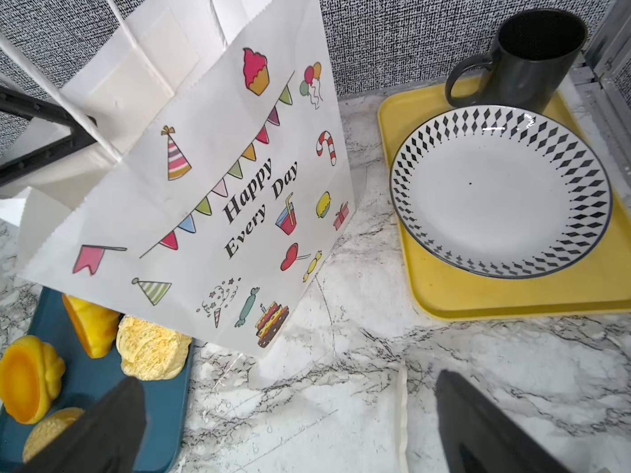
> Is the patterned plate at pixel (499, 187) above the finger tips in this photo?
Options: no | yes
yes
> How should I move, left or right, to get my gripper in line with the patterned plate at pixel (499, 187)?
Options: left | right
right
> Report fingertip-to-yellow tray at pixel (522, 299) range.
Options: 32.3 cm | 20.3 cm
32.3 cm
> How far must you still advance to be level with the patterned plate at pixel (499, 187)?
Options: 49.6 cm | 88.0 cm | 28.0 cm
28.0 cm
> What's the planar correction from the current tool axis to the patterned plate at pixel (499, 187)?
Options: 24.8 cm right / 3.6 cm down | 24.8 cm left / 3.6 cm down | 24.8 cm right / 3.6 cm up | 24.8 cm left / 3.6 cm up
24.8 cm right / 3.6 cm down
